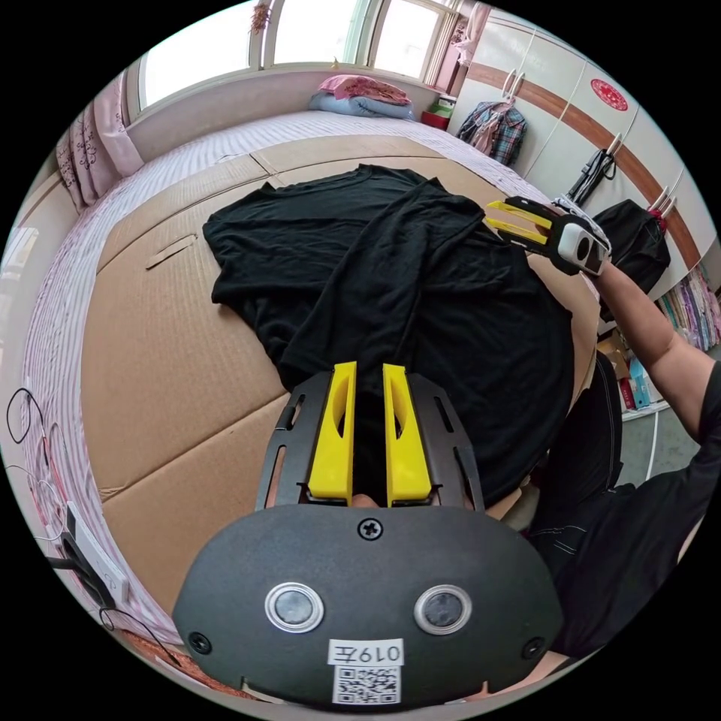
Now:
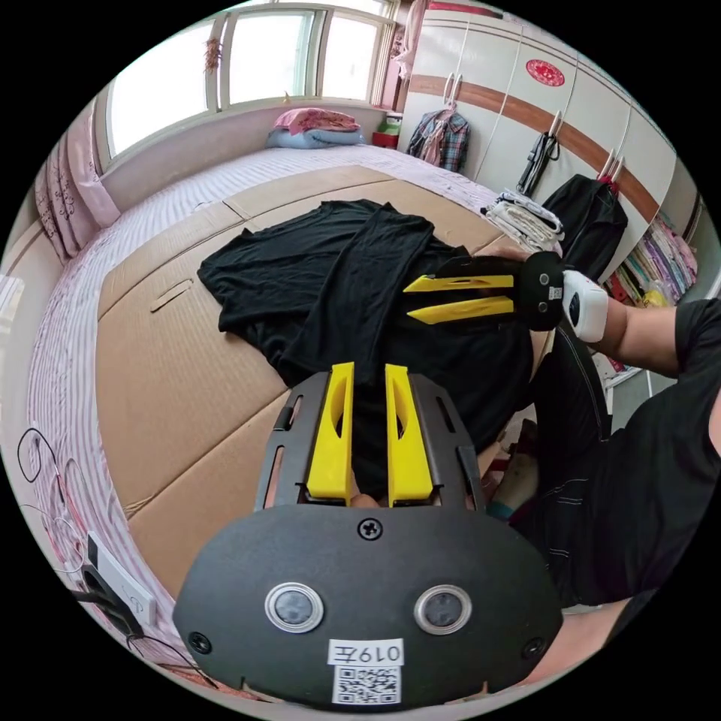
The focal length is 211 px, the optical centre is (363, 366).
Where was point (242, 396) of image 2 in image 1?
[228, 391]
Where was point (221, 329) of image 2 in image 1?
[214, 299]
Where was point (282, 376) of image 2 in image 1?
[280, 374]
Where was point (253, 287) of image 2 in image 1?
[263, 250]
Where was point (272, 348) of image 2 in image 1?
[269, 335]
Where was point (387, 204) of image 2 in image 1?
[434, 179]
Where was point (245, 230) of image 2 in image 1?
[267, 184]
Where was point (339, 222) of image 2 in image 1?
[377, 189]
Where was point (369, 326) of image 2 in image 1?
[402, 323]
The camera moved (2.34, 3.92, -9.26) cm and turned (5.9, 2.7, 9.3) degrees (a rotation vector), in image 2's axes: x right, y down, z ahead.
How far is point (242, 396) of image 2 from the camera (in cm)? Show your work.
Match in image 1: (228, 391)
Lens distortion: too large to triangulate
Depth by eye ≈ 33.7 cm
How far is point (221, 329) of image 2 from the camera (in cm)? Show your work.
Match in image 1: (214, 299)
Lens distortion: too large to triangulate
Depth by eye ≈ 37.5 cm
